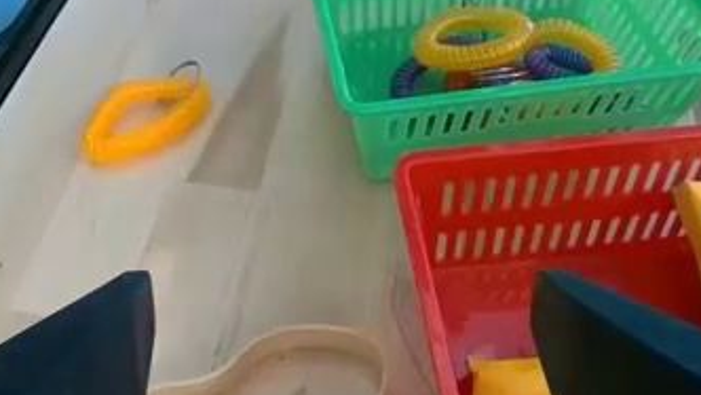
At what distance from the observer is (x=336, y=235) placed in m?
0.27

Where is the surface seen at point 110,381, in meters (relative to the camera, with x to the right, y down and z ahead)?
(-0.030, 0.023, 0.083)

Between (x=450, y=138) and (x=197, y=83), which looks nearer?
(x=450, y=138)

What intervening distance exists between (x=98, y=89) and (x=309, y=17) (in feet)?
0.37

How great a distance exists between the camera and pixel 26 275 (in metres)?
0.26

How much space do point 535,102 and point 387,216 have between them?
7.1 centimetres

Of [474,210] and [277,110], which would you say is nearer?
[474,210]

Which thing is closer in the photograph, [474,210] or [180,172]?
[474,210]

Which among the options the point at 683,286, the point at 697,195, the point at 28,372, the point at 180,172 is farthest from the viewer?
the point at 180,172

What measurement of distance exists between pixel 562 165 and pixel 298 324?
0.11m

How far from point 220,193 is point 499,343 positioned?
4.87 inches

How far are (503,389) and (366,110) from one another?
0.10m

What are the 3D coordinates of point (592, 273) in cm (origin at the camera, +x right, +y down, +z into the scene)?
(8.8, 2.8, 26.1)

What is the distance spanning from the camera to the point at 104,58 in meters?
0.33

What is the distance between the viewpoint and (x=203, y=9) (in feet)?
1.16

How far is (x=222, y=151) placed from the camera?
296 millimetres

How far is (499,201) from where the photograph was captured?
0.783 feet

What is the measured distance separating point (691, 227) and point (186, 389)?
176 millimetres

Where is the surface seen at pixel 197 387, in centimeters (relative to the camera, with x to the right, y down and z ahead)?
(-5.2, 6.4, 22.9)

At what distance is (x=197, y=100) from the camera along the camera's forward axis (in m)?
0.30

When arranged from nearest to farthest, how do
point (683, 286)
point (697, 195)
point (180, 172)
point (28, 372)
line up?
1. point (28, 372)
2. point (697, 195)
3. point (683, 286)
4. point (180, 172)

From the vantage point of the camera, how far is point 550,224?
0.25m

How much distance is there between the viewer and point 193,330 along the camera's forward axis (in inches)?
9.66
